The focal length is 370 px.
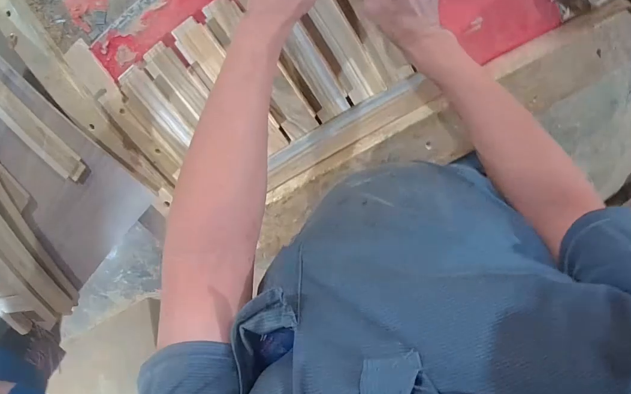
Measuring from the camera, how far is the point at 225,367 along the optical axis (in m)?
0.239

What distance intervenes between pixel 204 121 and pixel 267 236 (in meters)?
0.293

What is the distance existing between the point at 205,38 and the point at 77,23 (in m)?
0.202

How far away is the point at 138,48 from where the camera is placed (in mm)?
433

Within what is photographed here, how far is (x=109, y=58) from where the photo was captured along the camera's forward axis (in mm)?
435

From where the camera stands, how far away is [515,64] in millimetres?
448

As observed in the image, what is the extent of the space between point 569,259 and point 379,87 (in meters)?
0.336

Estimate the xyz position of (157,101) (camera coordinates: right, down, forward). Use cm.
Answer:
(-22.1, -13.3, 47.0)

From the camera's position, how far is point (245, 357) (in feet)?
0.840

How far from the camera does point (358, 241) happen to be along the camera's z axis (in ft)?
0.963

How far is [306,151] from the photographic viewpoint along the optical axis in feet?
1.731

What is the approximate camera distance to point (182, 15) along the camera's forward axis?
416 millimetres

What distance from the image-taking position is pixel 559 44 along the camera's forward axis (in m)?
0.421

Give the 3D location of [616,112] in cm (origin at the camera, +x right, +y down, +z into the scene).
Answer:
(146.3, -41.1, 131.6)

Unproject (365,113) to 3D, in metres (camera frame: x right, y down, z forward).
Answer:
(0.070, -0.117, 0.507)

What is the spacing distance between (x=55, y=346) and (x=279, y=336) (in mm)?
1052

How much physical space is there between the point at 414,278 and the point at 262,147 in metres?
0.182
